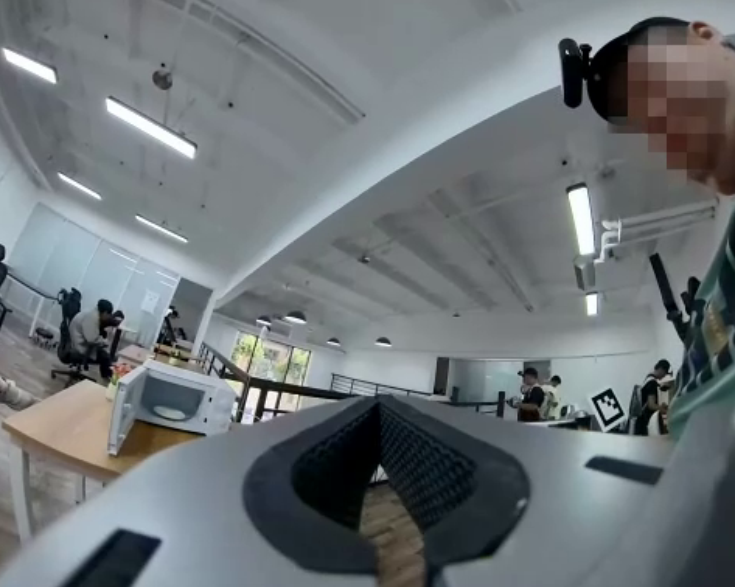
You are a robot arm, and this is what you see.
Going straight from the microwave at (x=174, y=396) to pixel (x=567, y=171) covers 3.70 metres.
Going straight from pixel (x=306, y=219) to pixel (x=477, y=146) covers 1.49 metres.
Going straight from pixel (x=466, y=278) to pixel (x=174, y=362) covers 5.46 metres.
